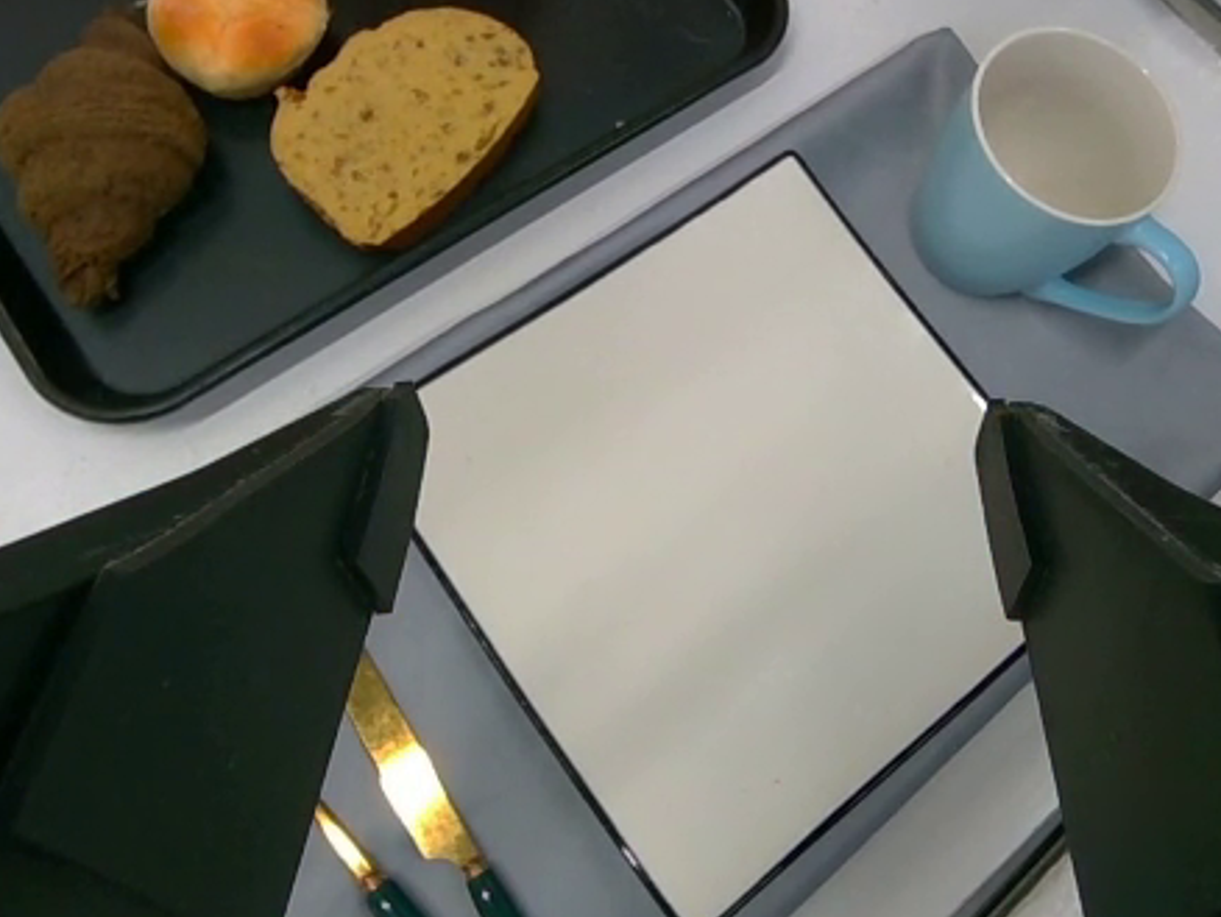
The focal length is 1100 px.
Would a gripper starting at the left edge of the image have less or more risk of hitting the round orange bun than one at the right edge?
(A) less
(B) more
(B)
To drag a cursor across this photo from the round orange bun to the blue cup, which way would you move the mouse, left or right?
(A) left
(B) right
(B)
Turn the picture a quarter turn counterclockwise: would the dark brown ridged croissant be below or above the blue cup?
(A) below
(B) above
(A)
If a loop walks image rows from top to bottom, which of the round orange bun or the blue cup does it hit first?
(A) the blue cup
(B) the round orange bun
(B)
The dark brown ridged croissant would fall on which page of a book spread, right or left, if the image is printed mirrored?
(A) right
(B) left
(A)
